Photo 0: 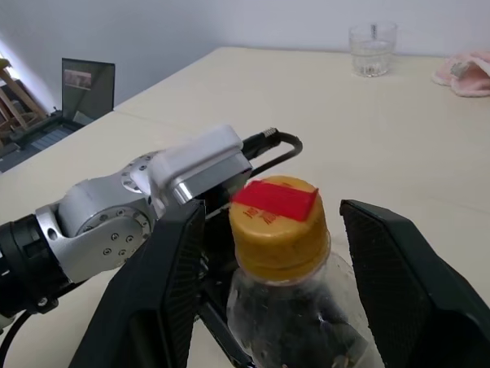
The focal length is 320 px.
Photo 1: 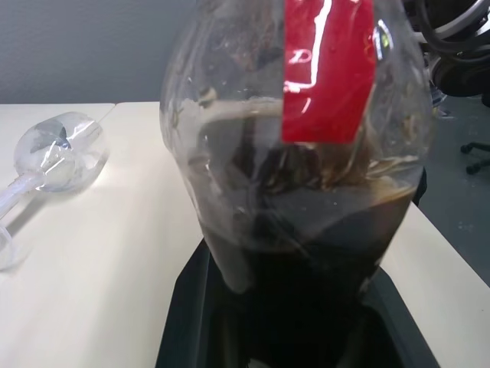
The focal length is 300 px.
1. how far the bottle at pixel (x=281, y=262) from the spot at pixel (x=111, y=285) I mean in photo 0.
43 millimetres or so.
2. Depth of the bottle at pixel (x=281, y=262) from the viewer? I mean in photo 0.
About 88 millimetres from the camera.
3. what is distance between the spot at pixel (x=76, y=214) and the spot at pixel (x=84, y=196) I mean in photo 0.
I'd say 13 millimetres.
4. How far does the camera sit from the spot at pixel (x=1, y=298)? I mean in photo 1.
201 millimetres from the camera.
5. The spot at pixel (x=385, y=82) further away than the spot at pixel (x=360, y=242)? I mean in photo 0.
yes
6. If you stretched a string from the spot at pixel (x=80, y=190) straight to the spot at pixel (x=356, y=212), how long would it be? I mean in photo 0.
Estimated: 183 millimetres.
